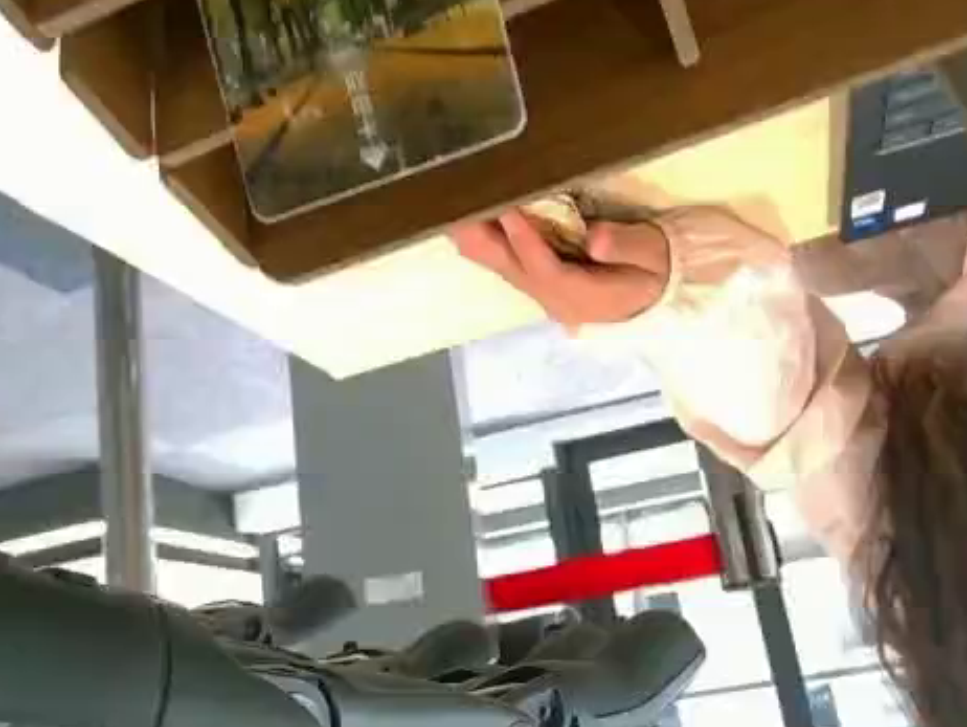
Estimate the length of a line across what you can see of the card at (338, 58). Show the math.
Physical span ≈ 5.2 cm
Opposite edges: (219, 91), (500, 14)
Span in the image = √((500 − 219)² + (91 − 14)²) = 291 px
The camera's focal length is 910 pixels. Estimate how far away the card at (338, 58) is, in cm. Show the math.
Distance from the camera = focal length × physical span ÷ span in the image = 910 × 5.2 ÷ 291 = 16.3 cm
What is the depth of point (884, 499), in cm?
60.8
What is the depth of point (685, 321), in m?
0.502
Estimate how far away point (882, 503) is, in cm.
60.7
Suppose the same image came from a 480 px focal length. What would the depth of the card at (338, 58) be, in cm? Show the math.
Distance from the camera = focal length × physical span ÷ span in the image = 480 × 5.2 ÷ 291 = 8.6 cm
